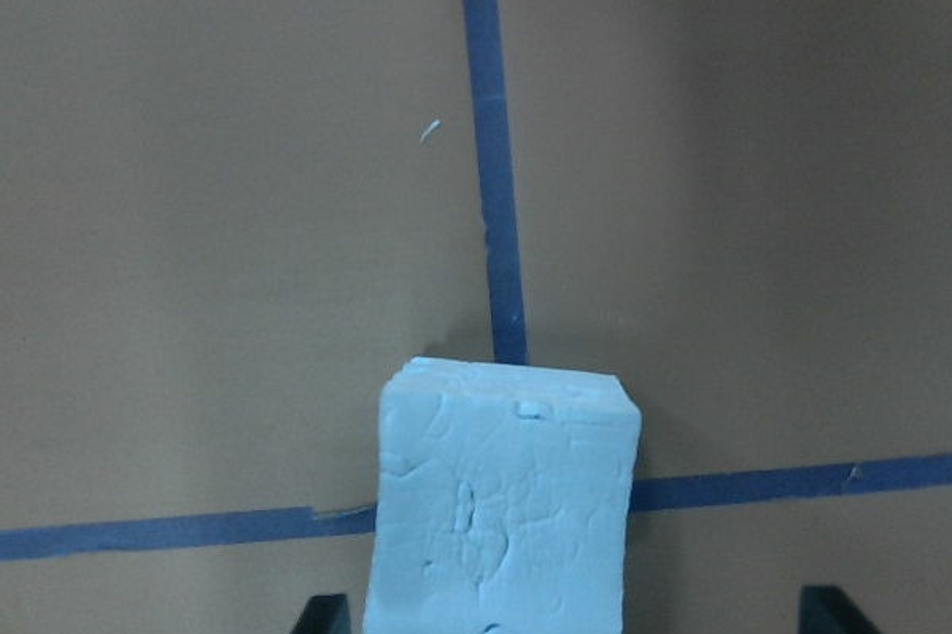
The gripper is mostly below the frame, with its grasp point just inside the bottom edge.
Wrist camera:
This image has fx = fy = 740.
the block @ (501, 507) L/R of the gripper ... left
